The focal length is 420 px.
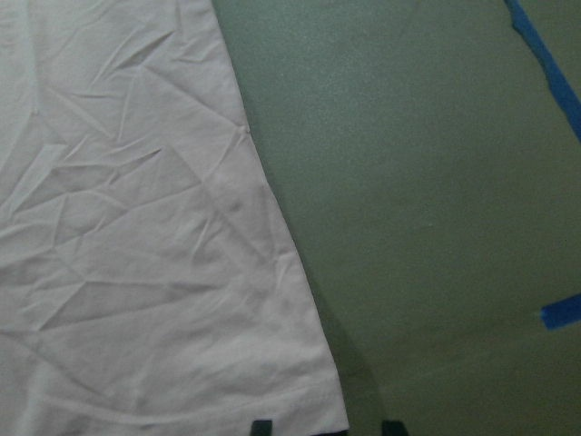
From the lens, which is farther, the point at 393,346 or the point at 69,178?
the point at 69,178

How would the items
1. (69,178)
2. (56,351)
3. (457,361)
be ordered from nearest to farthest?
(457,361), (56,351), (69,178)

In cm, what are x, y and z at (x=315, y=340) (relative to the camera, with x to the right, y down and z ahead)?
(1.1, 5.6, 18.9)

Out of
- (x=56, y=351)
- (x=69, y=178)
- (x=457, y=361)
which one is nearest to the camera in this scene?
(x=457, y=361)

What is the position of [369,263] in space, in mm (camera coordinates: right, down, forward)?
(37, 22, 199)

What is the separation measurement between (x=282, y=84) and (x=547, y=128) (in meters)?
0.137

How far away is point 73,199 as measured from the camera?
225 mm

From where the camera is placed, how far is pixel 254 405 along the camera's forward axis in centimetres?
18.5

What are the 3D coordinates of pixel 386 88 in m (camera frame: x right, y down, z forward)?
(0.050, -0.068, 0.224)

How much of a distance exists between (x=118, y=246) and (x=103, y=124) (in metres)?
0.072

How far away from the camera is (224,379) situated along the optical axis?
0.190 m

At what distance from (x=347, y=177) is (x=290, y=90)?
60 millimetres

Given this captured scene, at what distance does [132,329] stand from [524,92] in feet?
0.750

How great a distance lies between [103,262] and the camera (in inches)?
8.40

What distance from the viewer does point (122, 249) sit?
8.43 inches

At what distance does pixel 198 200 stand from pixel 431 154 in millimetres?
121

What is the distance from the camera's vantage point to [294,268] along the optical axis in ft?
0.660

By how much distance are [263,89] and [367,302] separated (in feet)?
0.414

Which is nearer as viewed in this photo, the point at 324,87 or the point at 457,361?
the point at 457,361

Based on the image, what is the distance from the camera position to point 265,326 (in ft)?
0.638

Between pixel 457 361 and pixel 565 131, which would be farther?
pixel 565 131

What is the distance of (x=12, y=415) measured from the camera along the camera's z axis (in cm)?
19.7

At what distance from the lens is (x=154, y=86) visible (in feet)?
0.783
